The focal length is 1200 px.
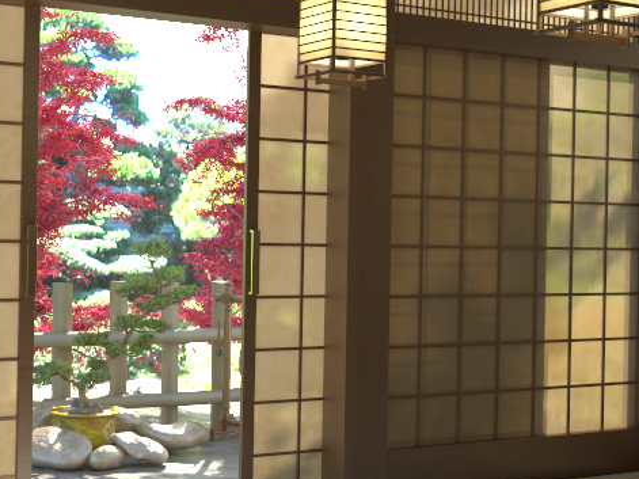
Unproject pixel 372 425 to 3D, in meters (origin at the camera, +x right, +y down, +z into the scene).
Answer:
(0.25, 0.89, 5.81)

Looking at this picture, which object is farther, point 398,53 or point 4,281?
point 398,53

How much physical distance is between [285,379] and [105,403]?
2512 mm

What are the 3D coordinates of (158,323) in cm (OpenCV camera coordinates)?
(-101, 53, 749)

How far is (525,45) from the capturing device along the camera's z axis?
6.31 m

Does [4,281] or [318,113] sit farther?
[318,113]

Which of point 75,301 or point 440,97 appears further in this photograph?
point 75,301

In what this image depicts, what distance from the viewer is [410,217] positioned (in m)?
6.03

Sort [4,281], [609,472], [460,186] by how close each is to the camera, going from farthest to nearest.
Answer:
1. [609,472]
2. [460,186]
3. [4,281]

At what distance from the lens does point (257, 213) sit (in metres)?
5.67

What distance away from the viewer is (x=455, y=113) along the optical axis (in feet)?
20.3

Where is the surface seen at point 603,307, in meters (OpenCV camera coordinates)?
(1.56, 0.37, 6.77)

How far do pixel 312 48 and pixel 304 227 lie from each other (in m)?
1.88

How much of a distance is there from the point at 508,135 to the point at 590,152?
60cm

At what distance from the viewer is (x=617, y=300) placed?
6.83 metres

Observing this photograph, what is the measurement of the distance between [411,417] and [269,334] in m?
0.89

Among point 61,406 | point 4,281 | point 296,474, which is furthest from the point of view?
point 61,406

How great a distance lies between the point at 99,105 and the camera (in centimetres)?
1173

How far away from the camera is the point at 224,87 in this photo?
12176 millimetres

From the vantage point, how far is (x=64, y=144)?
8.52m

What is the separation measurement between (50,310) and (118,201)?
986 millimetres

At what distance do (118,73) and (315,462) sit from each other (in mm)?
6810

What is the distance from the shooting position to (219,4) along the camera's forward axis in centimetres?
533
